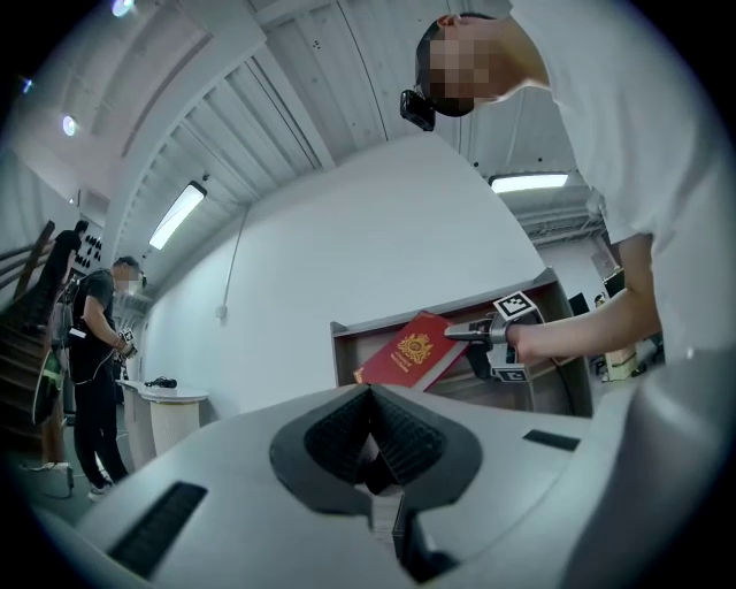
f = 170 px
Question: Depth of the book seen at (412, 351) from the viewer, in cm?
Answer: 37.9 cm

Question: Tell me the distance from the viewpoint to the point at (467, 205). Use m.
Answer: 0.816 m

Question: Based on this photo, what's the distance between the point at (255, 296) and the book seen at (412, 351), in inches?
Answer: 44.3 in

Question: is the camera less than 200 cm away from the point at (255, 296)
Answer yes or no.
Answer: Yes

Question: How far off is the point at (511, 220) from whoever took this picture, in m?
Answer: 0.711 m

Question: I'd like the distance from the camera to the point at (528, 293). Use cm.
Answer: 52.3 cm

